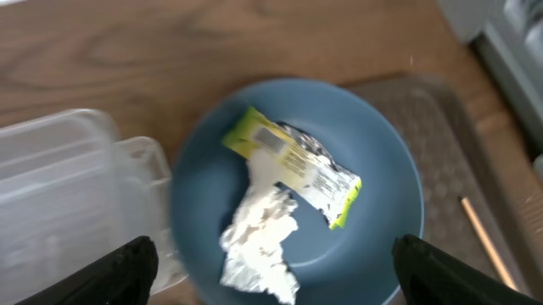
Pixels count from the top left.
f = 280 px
fingertips—the white tissue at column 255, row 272 distance?
Options: 10.4 inches | 5.5 inches | 19.8 inches | 37.8 inches
Answer:
5.5 inches
